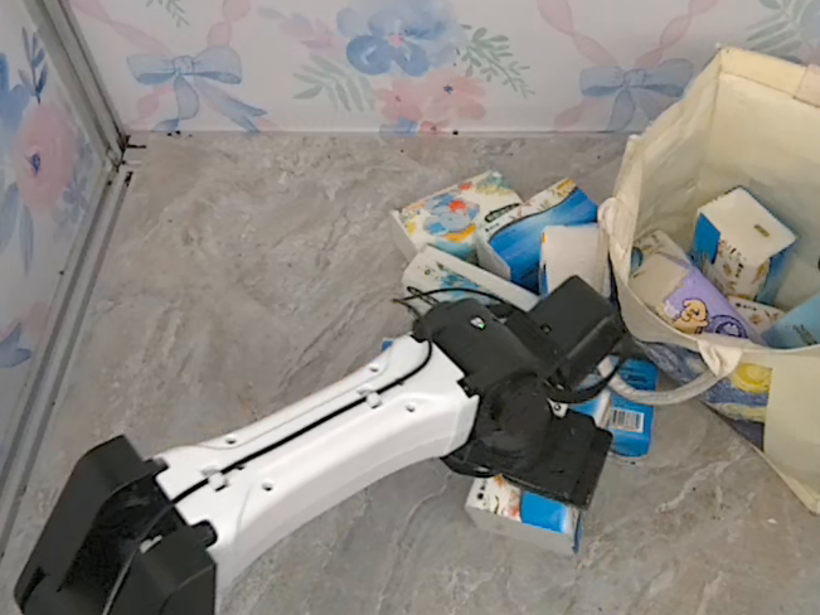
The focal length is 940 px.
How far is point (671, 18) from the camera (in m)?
1.135
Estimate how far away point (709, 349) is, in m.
0.735
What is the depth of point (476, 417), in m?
0.566
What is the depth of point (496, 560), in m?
0.892
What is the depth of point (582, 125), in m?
1.239
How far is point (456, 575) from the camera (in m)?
0.883
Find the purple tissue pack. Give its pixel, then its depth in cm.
(703, 306), 82.2 cm
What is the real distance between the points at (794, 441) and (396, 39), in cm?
65.8
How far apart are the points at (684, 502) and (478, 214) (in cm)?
38.6
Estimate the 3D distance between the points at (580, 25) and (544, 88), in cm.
10.4
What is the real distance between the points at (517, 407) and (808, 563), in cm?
45.6
